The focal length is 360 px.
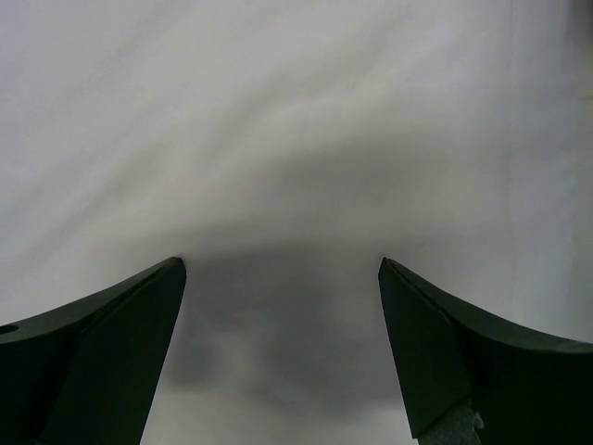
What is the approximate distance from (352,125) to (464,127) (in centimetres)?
4.6

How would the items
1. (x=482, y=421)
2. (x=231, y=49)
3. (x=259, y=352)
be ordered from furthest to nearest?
(x=259, y=352), (x=231, y=49), (x=482, y=421)

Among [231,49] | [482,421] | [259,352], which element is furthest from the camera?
[259,352]

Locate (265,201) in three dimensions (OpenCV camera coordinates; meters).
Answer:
(-0.013, -0.011, 0.150)

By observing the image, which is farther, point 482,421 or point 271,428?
point 271,428

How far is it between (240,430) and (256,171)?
0.399ft

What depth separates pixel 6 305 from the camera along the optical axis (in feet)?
0.510

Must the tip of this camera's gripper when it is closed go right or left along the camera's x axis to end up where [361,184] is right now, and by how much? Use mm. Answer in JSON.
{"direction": "right", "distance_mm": 33}

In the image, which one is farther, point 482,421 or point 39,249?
point 39,249

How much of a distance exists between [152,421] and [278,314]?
0.262 feet

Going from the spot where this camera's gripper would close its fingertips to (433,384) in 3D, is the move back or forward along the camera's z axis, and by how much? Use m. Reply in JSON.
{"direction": "back", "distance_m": 0.056}

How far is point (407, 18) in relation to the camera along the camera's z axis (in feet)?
0.451

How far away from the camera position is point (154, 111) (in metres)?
0.142

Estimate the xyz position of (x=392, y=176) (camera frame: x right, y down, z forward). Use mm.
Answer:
(39, -21, 149)

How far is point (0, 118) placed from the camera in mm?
140

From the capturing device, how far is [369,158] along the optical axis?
14.7 cm

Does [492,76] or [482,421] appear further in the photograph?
[492,76]

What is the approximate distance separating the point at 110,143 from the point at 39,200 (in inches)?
1.53

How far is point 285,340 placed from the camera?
16.2 centimetres

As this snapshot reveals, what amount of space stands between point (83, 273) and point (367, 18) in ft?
0.509

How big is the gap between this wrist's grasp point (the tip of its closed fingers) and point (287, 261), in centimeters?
0.6

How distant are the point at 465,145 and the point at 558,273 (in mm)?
72

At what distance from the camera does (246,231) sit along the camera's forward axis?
15.2cm

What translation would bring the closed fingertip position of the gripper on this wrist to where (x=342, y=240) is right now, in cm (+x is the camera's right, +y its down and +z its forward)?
(2.6, -1.1, 0.4)

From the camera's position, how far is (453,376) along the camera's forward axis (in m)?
0.081

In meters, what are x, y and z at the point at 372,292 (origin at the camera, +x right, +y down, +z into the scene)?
(0.033, 0.028, 0.158)

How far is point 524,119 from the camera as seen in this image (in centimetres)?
14.6
